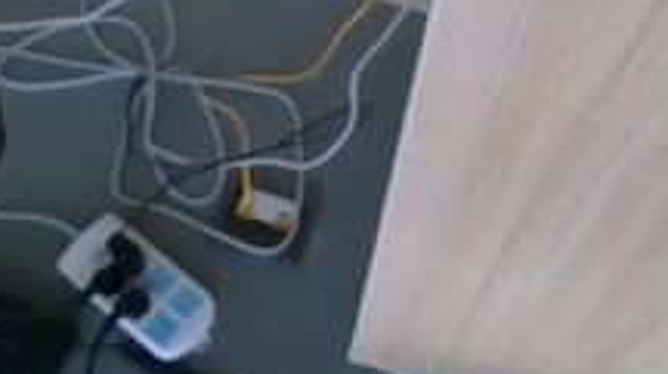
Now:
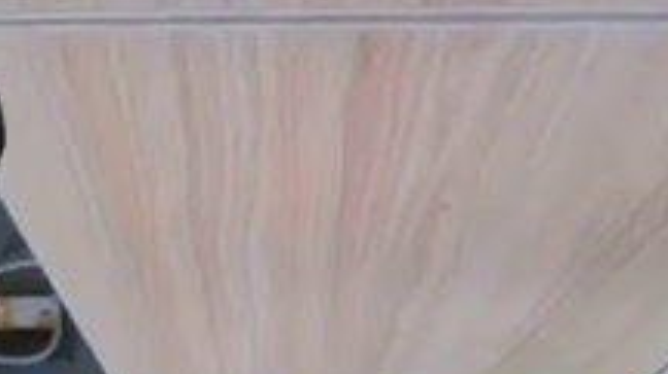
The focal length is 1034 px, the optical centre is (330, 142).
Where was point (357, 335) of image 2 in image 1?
[628, 309]
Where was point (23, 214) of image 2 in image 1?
[425, 80]
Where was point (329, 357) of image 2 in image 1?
[584, 324]
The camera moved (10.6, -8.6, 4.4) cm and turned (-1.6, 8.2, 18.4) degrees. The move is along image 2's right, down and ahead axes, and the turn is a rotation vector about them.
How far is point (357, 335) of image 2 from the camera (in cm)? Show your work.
Match in image 1: (628, 309)
Lens distortion: small
Without the rotation = (628, 309) rotated by (1.6, -8.2, -18.4) degrees = (506, 199)
Parallax in x = 506 − 357 = 149 px
Pixels from centre = 506 − 330 = 176 px
Depth = (focal length × move right − pixels from centre × move ahead) ÷ parallax = (1034 × 10.6 − 176 × 4.4) ÷ 149 = (10960.4 − 774.4) ÷ 149 = 10186 ÷ 149 = 68.4 cm
